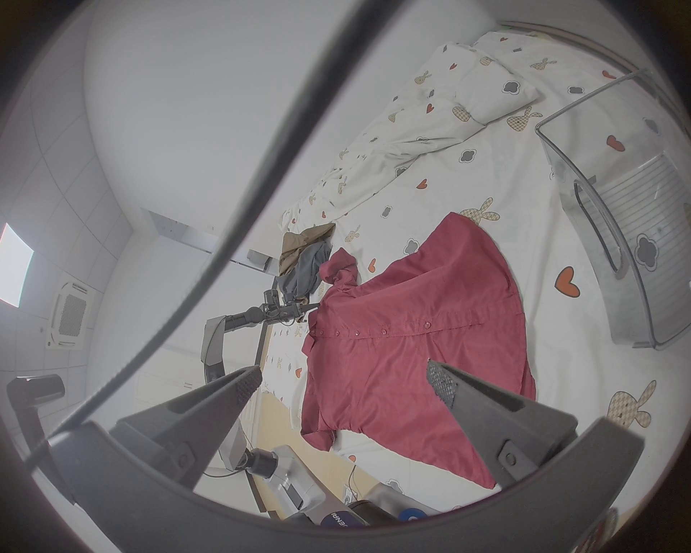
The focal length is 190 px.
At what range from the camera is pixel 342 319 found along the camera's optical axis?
0.526 m

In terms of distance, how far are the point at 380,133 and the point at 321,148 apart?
0.480m

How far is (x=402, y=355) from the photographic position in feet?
1.124

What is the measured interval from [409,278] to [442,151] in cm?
37.5

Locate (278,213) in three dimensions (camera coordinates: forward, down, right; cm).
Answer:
(166.8, -59.9, -64.0)

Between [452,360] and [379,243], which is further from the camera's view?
[379,243]

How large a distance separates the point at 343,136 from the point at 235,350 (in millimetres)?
3213

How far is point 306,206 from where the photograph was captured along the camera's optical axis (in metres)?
1.204

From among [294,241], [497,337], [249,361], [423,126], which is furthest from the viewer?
[249,361]

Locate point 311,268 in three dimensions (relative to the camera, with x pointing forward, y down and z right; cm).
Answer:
(78.7, -3.5, -14.2)

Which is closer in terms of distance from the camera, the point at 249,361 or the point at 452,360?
the point at 452,360

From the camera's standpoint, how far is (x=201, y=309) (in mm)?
2668

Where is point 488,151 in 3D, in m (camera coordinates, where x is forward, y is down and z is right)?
(0.295, -0.273, 0.314)

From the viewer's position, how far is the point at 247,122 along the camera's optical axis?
35.76 inches

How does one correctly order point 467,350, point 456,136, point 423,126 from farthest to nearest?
point 423,126 > point 456,136 > point 467,350

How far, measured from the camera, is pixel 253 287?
3.342 m

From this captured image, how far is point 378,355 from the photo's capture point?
396 mm

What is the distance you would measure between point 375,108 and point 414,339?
3.570 ft

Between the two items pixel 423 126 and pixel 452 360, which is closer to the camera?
pixel 452 360

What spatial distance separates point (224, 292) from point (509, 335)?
3715 mm

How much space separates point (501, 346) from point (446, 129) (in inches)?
19.52

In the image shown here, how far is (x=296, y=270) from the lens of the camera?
2.672ft

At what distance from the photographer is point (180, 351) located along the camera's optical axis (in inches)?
86.20
